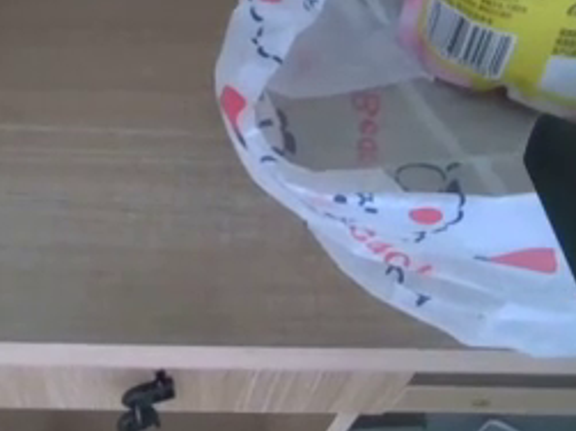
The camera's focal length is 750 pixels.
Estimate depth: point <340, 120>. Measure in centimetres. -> 44.8 cm
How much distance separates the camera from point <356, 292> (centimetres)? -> 39.8 cm
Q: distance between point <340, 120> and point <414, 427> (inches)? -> 29.9 in
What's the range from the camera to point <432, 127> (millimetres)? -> 459 mm
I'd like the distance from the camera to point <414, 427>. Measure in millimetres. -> 1109 mm
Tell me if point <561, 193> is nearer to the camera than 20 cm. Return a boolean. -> true
